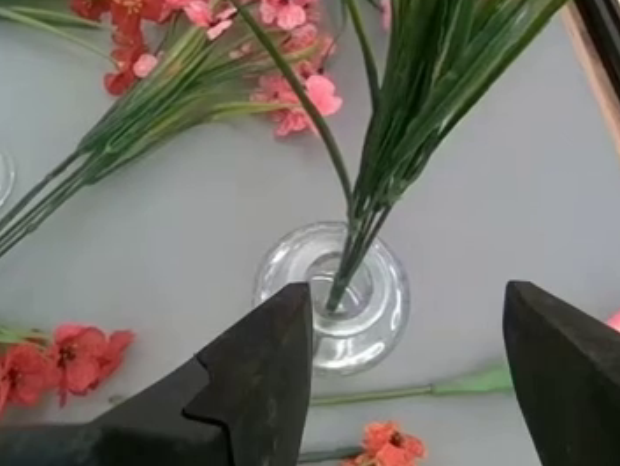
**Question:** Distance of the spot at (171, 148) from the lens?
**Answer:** 14.1 inches

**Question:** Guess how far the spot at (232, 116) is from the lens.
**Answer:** 14.5 inches

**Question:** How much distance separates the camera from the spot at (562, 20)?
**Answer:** 16.2 inches

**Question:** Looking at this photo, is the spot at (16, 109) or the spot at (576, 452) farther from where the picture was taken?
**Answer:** The spot at (16, 109)

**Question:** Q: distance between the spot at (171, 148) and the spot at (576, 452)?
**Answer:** 12.5 inches

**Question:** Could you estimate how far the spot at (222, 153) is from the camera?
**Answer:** 14.2 inches

